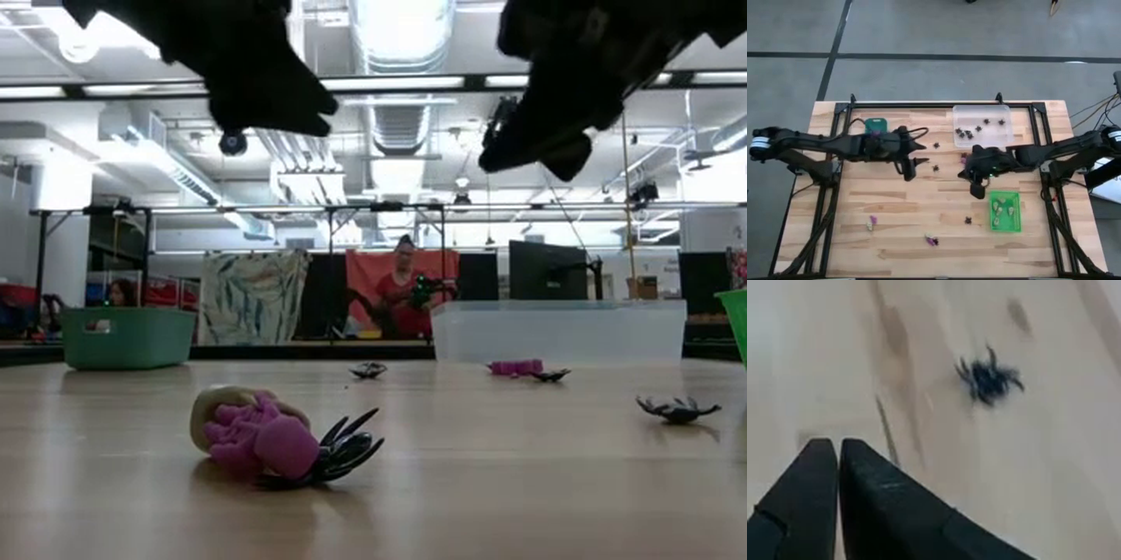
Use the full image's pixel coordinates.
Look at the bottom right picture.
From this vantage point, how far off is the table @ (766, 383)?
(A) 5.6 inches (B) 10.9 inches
B
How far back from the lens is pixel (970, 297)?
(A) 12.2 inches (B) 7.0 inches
A
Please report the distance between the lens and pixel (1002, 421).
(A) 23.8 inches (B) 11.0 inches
B
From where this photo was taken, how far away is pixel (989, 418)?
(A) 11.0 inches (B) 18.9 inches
A
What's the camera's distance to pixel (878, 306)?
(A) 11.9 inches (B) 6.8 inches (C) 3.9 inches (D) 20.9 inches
A
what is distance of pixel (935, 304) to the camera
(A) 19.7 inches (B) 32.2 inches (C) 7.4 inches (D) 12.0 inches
D
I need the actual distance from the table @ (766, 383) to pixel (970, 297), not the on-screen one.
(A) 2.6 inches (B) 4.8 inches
B
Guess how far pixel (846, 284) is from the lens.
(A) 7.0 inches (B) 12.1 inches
B
